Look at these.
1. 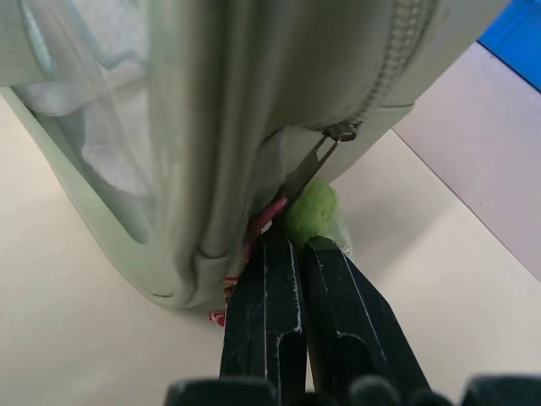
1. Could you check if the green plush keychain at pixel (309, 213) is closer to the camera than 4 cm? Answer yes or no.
no
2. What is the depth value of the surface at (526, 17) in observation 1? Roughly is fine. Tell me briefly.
Looks like 26 cm.
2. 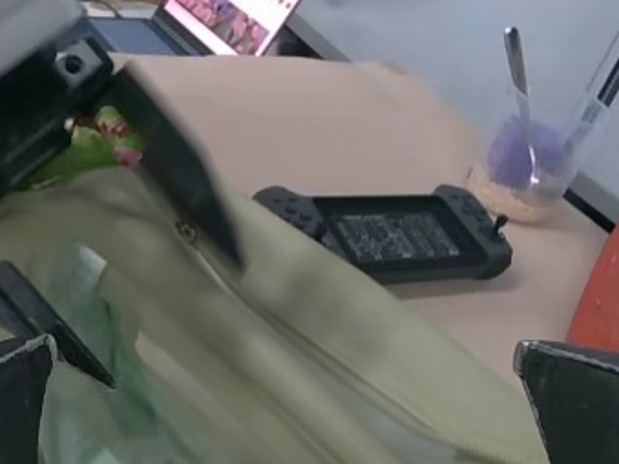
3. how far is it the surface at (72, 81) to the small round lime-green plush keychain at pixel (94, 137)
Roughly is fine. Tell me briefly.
I'd say 3 cm.
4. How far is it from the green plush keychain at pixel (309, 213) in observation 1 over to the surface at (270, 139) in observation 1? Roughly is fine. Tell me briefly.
It's about 3 cm.
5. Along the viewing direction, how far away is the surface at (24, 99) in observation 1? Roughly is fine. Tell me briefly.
The depth is 12 cm.
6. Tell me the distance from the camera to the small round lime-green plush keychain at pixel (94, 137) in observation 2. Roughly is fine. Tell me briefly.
Close to 22 cm.
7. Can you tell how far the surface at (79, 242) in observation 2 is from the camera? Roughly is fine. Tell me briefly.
Somewhere near 22 cm.
